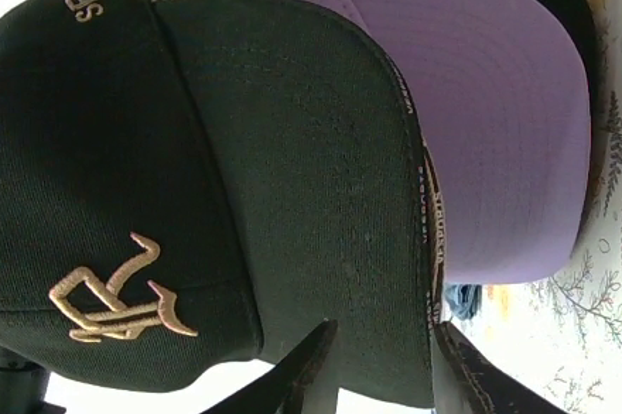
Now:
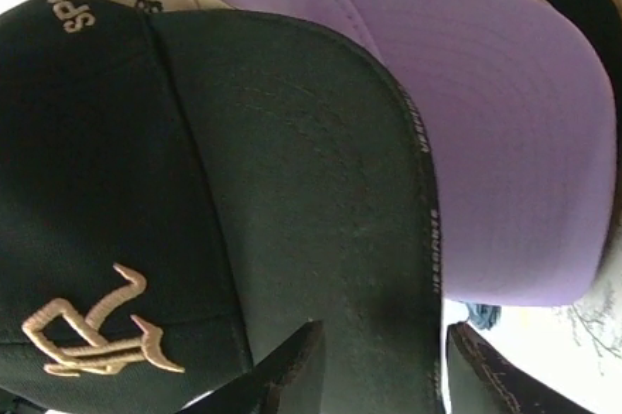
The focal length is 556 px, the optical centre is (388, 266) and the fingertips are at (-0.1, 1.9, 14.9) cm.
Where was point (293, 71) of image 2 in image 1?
[289, 47]
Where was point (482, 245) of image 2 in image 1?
[471, 213]
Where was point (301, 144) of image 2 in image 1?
[299, 114]
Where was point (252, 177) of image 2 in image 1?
[255, 148]
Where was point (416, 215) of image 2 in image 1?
[404, 171]
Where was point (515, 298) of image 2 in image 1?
[501, 271]
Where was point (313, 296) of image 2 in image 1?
[313, 254]
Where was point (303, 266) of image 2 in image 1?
[304, 229]
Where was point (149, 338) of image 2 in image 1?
[164, 302]
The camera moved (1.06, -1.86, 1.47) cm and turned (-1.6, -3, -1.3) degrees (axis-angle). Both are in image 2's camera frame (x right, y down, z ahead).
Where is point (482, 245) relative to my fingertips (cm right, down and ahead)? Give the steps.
In image 1: (471, 213)
Lens distortion: small
Corrected for the turn = (471, 213) rotated by (1.6, 3, 1.3) degrees = (503, 199)
Shift in y = 199 - 245 = -46 px
Pixels from centre = 199 - 266 = -67 px
Depth = (focal length * move down - pixels from centre * move ahead) / shift = (556 * (-1.86) - (-67) * 1.47) / (-46) = (-1034.16 - (-98.49)) / (-46) = -935.67 / (-46) = 20.3 cm
Right of the camera = (x - centre x) * depth / focal length = (482 - 388) * 20.3 / 556 = 3.4 cm
Down from the camera = (y - centre y) * depth / focal length = (245 - 266) * 20.3 / 556 = -0.8 cm
Offset = (right, down, depth) - fingertips = (3.4, -0.8, 20.3) - (-0.1, 1.9, 14.9) = (3.5, -2.7, 5.4) cm
Between the fingers? no
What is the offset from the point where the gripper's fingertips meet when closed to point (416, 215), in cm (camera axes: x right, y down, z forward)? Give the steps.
In image 1: (404, 171)
Lens distortion: small
Corrected for the turn = (404, 171) rotated by (1.6, 3, 1.3) degrees = (436, 155)
Shift in y = 155 - 215 = -60 px
Pixels from centre = 155 - 266 = -111 px
Depth = (focal length * move down - pixels from centre * move ahead) / shift = (556 * (-1.86) - (-111) * 1.47) / (-60) = (-1034.16 - (-163.17)) / (-60) = -870.99 / (-60) = 14.5 cm
Right of the camera = (x - centre x) * depth / focal length = (416 - 388) * 14.5 / 556 = 0.7 cm
Down from the camera = (y - centre y) * depth / focal length = (215 - 266) * 14.5 / 556 = -1.3 cm
Offset = (right, down, depth) - fingertips = (0.7, -1.3, 14.5) - (-0.1, 1.9, 14.9) = (0.8, -3.2, -0.4) cm
Between the fingers? no
